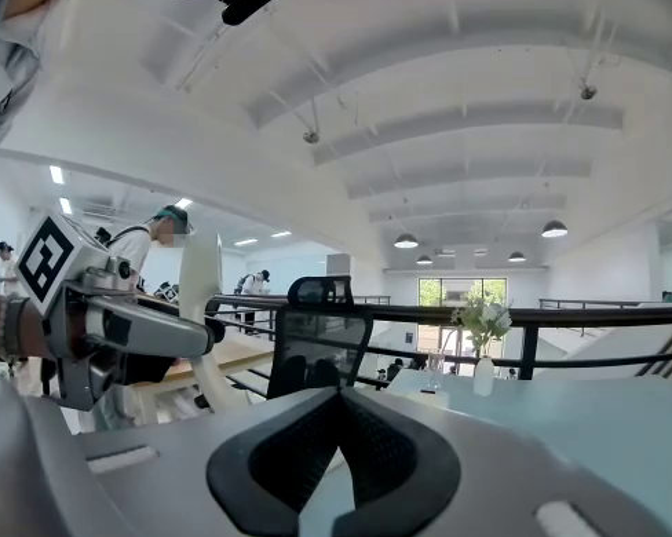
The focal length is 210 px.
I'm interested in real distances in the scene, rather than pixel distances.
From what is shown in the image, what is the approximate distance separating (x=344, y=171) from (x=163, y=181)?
135.11 inches

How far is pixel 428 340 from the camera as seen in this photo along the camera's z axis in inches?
265.58

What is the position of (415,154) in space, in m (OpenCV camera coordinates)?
(1.525, -2.239, 3.692)

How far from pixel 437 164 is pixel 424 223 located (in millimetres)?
2091

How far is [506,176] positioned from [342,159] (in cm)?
338.3

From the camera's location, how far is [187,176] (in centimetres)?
264.7

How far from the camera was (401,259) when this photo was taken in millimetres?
6663

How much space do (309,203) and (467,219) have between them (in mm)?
4251

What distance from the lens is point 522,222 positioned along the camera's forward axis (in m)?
4.471

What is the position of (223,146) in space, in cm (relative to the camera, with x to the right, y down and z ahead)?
(-177.4, -196.5, 287.4)

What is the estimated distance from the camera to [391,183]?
181.43 inches

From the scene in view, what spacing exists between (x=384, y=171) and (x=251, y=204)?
2.835 metres

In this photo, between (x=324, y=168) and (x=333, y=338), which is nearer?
(x=333, y=338)

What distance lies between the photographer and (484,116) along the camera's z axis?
240.6 centimetres

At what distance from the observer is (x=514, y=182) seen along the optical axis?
353.6 centimetres

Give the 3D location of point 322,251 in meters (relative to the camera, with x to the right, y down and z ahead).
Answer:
(-0.365, -0.485, 5.803)

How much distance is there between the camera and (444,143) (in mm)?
3261

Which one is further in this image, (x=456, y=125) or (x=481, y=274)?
(x=481, y=274)

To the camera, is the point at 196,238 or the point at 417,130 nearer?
the point at 196,238

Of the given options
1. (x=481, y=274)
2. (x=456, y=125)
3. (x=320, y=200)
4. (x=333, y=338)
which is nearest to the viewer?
(x=333, y=338)

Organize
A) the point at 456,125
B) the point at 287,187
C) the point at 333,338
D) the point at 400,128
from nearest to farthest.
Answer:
1. the point at 333,338
2. the point at 456,125
3. the point at 400,128
4. the point at 287,187

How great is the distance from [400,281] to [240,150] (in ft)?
19.242

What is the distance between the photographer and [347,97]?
2.509 m
